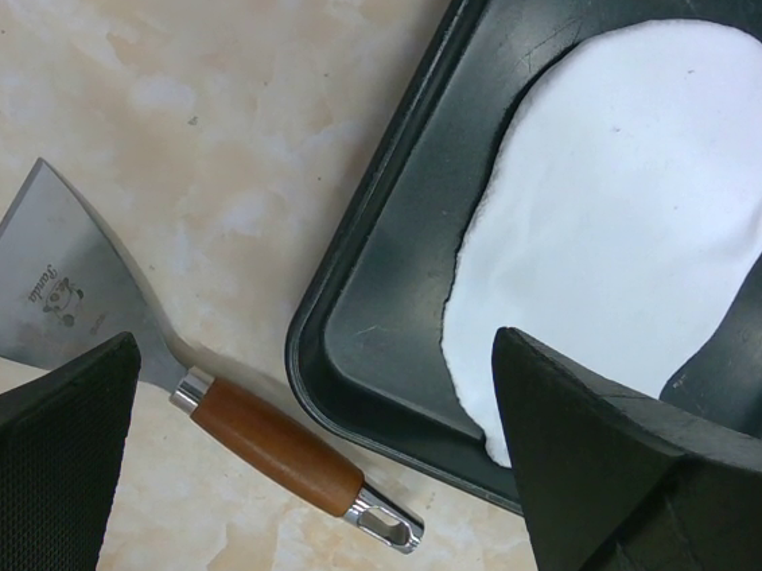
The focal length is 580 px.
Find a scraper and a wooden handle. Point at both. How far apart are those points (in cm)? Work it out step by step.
Scraper: at (50, 298), depth ≈ 24.8 cm
Wooden handle: at (240, 419), depth ≈ 23.9 cm
Offset across the image ≈ 9.6 cm
Depth offset = 24.8 - 23.9 = 0.9 cm
Distance = √(offset across the image² + depth offset²) = √(9.6² + 0.9²) = 9.6 cm
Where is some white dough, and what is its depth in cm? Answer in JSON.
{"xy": [652, 167], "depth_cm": 23.2}
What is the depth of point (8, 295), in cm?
24.8
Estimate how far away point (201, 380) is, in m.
0.246
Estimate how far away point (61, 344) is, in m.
0.251
